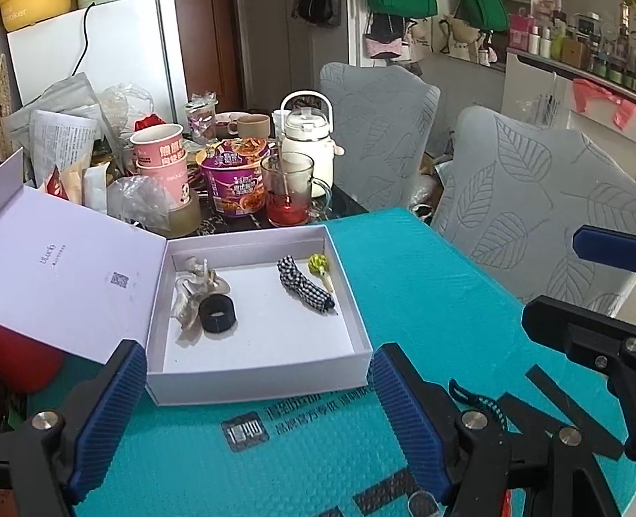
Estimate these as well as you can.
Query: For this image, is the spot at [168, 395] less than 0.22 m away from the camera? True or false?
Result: false
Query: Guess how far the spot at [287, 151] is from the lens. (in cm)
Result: 64.0 cm
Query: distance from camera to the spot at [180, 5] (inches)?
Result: 116.1 in
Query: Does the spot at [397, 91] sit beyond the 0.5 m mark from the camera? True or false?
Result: true
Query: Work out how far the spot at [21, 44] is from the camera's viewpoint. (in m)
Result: 0.630 m
